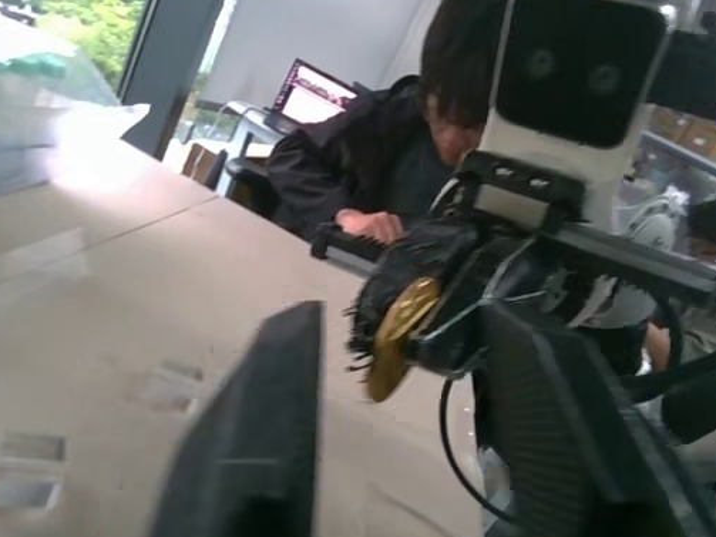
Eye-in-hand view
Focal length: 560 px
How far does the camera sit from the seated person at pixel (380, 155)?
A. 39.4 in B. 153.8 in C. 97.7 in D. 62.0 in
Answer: A
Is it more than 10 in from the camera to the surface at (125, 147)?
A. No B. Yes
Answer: B
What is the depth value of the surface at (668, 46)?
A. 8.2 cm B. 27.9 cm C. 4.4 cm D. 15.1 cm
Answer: D
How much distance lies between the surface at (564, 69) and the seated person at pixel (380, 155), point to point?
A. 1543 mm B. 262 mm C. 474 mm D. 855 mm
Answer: D
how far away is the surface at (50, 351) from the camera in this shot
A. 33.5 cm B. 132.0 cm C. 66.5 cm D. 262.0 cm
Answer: A
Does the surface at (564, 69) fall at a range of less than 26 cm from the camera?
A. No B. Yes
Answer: B
